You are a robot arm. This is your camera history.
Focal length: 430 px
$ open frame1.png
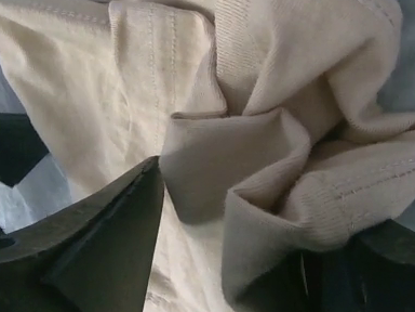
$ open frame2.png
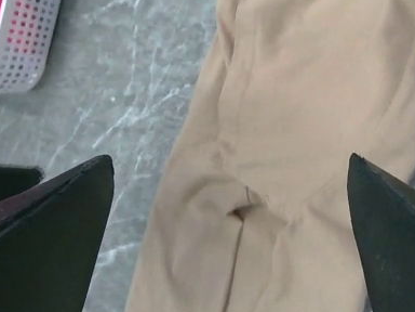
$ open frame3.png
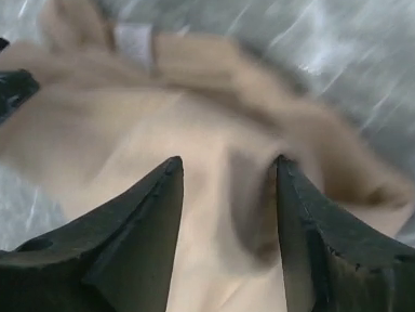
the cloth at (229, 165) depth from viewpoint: 0.16 m
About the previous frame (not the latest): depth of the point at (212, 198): 0.40 m
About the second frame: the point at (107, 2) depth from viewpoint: 0.53 m
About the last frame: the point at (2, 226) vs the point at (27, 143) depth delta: 0.34 m
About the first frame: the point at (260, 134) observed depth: 0.11 m
